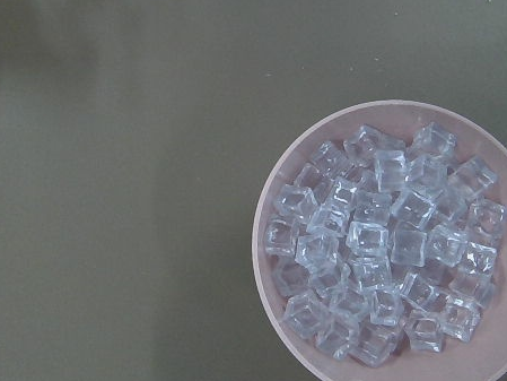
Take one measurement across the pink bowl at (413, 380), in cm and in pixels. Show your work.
Real span ≈ 19.8 cm
Opposite edges: (297, 359), (506, 150)
Span in pixels = √((506 - 297)² + (359 - 150)²) = 296 px
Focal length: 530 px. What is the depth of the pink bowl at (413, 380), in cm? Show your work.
Distance = focal length × real span / span in pixels = 530 × 19.8 / 296 = 35.5 cm
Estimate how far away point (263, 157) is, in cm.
44.8
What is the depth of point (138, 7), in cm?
46.9
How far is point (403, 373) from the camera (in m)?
0.37
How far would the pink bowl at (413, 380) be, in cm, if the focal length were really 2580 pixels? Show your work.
Distance = focal length × real span / span in pixels = 2580 × 19.8 / 296 = 172.6 cm
